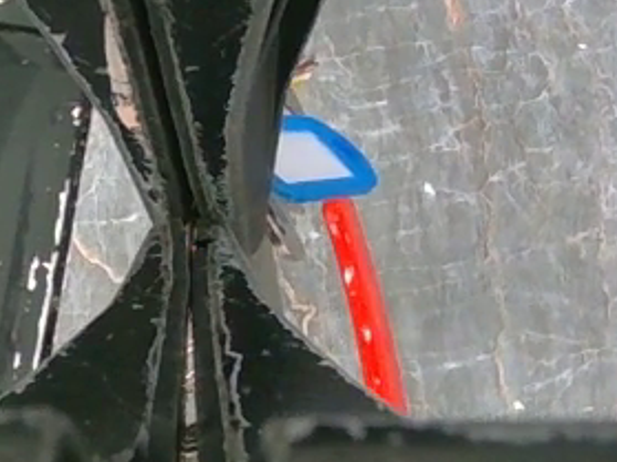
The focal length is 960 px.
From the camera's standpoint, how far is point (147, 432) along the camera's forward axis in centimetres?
7.4

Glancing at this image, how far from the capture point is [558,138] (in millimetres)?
470

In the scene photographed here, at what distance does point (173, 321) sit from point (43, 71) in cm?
34.6

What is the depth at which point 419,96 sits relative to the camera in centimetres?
45.9

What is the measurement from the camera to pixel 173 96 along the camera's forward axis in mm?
122

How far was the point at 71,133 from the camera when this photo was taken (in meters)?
0.424

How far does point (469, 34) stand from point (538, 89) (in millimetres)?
42

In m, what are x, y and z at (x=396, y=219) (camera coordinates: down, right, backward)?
(-0.006, 0.040, -0.452)

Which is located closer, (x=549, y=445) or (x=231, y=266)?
(x=549, y=445)

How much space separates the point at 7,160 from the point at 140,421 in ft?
1.195

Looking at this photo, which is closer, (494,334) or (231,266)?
(231,266)

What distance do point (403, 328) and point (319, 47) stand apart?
136mm

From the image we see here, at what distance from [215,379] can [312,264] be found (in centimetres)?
35.3

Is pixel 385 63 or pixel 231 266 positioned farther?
pixel 385 63

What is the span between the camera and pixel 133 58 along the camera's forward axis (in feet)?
0.381

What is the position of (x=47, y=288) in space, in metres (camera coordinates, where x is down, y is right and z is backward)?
(0.025, -0.116, -0.418)

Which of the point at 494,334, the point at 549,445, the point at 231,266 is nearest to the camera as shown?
the point at 549,445

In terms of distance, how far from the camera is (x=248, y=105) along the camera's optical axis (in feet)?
0.434

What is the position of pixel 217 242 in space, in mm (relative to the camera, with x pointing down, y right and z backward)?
(1, -13, -133)

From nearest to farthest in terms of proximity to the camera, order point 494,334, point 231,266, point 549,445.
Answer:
point 549,445, point 231,266, point 494,334

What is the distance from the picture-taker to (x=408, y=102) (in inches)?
18.00

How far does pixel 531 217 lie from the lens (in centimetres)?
46.4

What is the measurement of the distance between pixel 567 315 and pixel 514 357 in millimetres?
32
